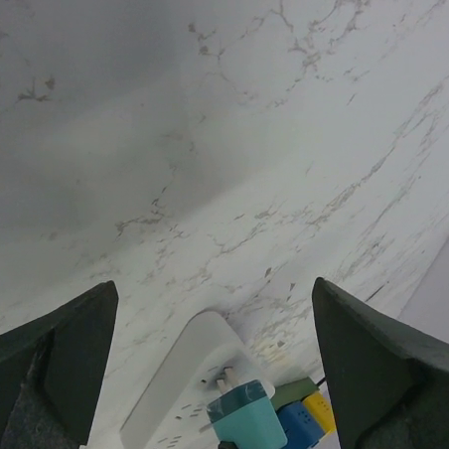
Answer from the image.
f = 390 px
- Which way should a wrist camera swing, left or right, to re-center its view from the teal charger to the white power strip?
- left
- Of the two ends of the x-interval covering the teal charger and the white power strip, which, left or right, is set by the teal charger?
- right
